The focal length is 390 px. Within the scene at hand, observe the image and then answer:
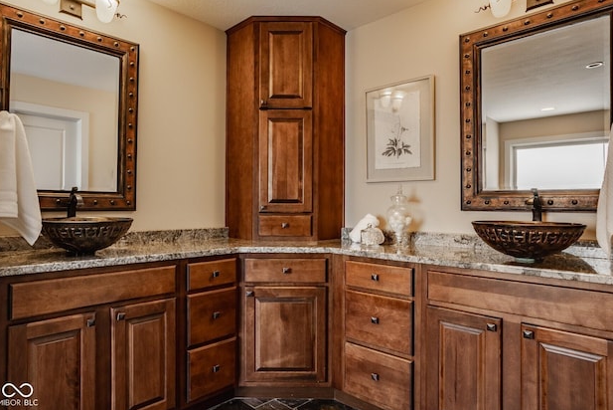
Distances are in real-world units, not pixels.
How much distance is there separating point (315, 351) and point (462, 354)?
863mm

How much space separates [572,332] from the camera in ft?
4.96

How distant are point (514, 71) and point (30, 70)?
103 inches

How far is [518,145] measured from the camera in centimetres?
216

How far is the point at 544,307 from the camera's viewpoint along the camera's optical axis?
5.15 feet

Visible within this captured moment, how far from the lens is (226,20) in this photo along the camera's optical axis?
2771 millimetres

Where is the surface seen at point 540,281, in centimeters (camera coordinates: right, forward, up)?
(94, 158, -30)

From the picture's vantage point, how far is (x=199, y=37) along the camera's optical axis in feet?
9.17

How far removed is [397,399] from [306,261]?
2.84 ft

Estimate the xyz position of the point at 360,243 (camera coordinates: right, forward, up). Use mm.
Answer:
(351, 2568, -250)

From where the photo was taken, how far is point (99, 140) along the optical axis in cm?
230

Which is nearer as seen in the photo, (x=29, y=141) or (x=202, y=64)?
(x=29, y=141)

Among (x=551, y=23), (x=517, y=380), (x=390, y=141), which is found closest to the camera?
(x=517, y=380)

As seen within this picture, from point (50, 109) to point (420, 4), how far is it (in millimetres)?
2310

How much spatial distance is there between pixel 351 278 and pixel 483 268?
74 cm

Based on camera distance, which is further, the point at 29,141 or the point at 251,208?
the point at 251,208

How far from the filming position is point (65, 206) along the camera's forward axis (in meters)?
2.15

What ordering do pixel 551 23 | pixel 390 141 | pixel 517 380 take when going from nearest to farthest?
pixel 517 380 → pixel 551 23 → pixel 390 141

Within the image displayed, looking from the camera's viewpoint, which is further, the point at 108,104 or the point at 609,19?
the point at 108,104

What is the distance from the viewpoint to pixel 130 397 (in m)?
1.86

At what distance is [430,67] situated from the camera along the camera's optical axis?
249 cm

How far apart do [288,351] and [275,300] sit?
0.31 m

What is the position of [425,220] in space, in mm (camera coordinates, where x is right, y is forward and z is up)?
(759, 2500, -98)
